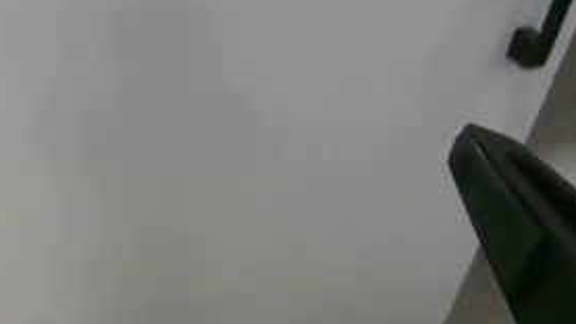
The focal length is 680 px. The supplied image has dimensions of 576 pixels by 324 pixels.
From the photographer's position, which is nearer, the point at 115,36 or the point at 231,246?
the point at 115,36

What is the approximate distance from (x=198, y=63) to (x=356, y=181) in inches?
5.98

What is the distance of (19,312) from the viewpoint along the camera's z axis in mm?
455

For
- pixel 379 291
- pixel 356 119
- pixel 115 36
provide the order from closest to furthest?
1. pixel 115 36
2. pixel 356 119
3. pixel 379 291

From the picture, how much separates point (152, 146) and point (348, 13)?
13.3 cm

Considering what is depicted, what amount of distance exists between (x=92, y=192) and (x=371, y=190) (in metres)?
0.190

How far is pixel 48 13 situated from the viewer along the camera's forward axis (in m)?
0.331

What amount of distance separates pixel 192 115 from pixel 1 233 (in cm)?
14.4

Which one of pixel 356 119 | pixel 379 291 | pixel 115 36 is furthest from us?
pixel 379 291

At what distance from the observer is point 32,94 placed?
0.355 m

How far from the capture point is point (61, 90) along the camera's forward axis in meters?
0.360

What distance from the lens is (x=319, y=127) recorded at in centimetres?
43.5

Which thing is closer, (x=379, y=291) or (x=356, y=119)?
(x=356, y=119)

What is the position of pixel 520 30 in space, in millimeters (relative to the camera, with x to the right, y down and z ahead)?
(132, -76, 435)

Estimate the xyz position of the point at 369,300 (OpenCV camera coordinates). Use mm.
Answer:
(62, 112, 567)

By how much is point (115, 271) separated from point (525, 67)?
0.288 meters

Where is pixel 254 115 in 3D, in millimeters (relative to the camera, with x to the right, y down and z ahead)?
(-21, -28, 413)

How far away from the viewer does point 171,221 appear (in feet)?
1.460

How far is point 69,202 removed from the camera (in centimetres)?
40.8

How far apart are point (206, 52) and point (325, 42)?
68mm

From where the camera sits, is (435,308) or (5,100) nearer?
(5,100)

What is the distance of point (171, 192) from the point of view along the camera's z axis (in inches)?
16.90

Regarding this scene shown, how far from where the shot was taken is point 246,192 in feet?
1.476
